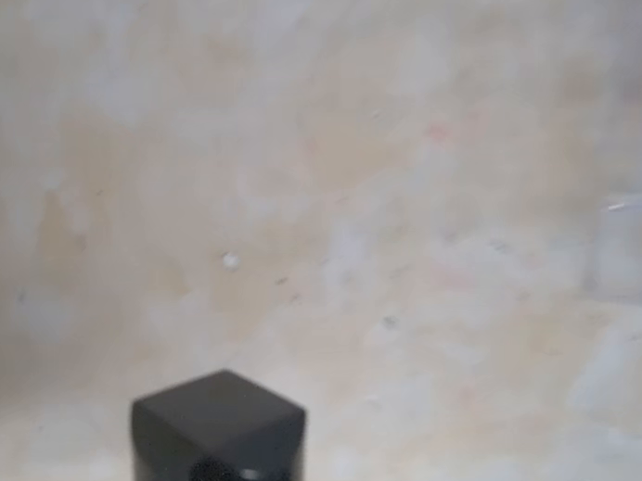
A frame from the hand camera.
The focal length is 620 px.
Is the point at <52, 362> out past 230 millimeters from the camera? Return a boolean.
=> false
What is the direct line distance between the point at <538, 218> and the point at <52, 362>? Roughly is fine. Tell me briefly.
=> Around 128 millimeters, point to point.
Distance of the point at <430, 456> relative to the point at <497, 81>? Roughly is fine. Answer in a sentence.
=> It comes to 92 millimeters.
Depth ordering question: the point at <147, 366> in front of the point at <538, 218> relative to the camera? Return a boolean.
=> true
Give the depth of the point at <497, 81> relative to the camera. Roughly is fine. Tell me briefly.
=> Depth: 173 millimeters.
